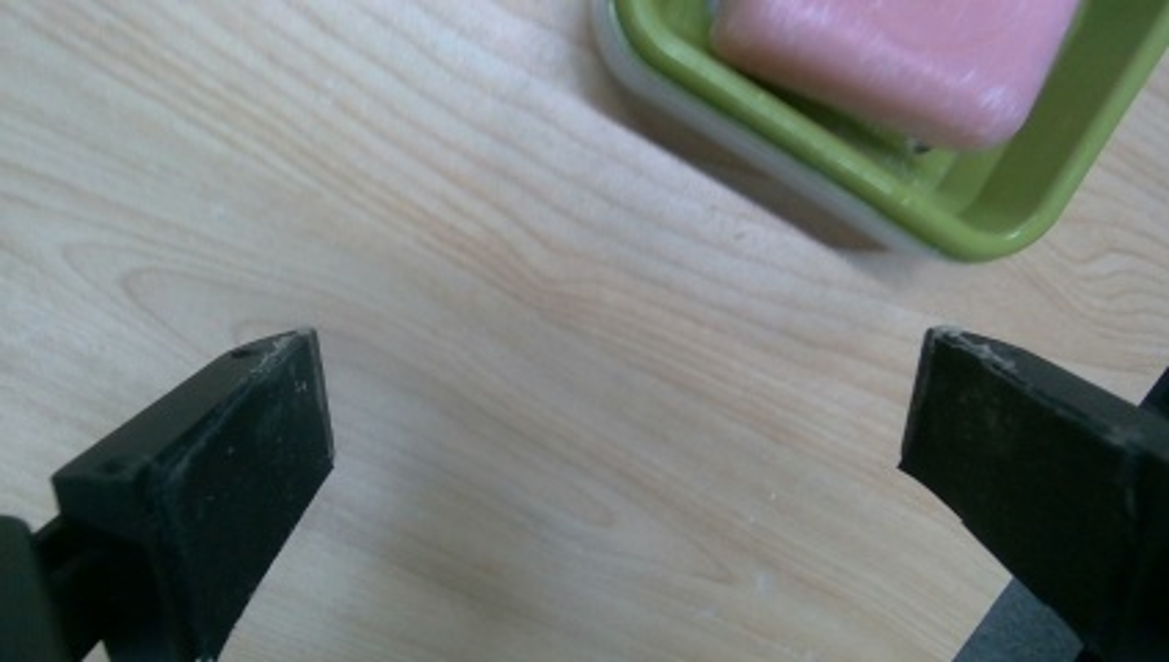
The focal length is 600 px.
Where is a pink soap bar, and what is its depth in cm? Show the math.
Location: (927, 64)
Edge pixels: (748, 74), (1046, 74)
Size in the image = 1046 − 748 = 298 px
True size ≈ 6.6 cm
Distance = focal length × true size ÷ size in the image = 600 × 6.6 ÷ 298 = 13.3 cm
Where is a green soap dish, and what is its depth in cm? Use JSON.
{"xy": [913, 205], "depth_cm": 14.0}
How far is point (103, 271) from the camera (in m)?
0.158
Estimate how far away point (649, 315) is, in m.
0.181
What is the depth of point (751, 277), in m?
0.182
